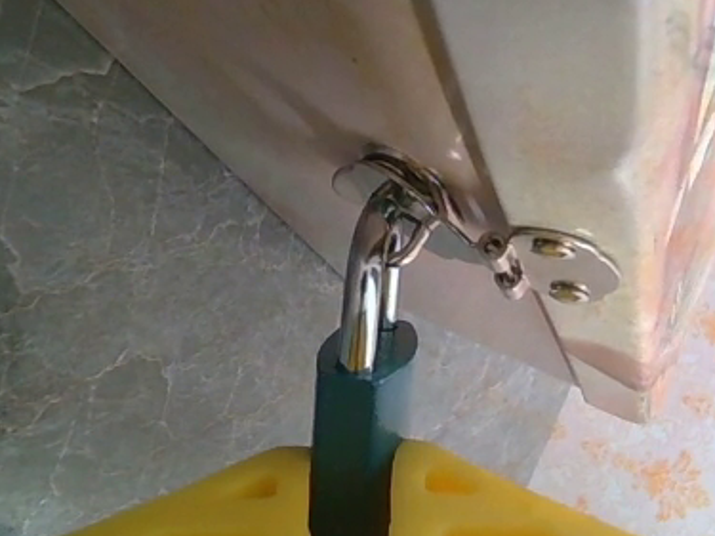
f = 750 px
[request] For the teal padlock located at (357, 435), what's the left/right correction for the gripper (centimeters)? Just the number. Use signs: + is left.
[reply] -0.1
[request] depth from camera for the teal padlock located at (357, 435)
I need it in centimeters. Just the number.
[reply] 8.3
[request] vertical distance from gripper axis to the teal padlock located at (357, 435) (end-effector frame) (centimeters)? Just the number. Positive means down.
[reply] -1.3
